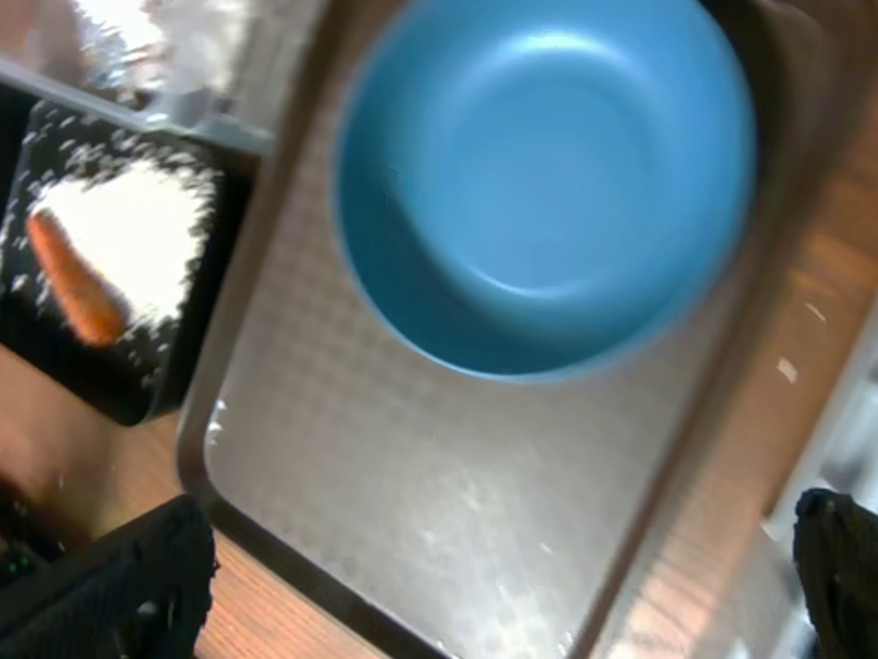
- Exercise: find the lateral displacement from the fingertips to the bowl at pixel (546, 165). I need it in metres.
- Right 0.028 m
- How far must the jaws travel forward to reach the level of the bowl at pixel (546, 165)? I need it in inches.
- 10.0 in
